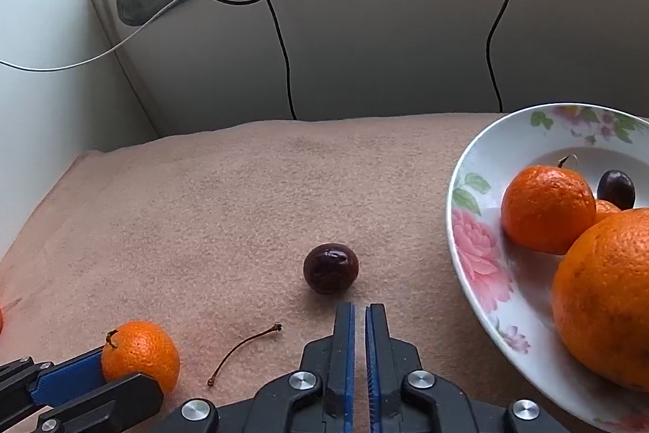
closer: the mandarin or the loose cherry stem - the mandarin
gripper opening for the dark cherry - 2.4 cm
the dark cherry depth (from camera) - 14.1 cm
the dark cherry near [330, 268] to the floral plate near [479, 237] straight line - 6.2 cm
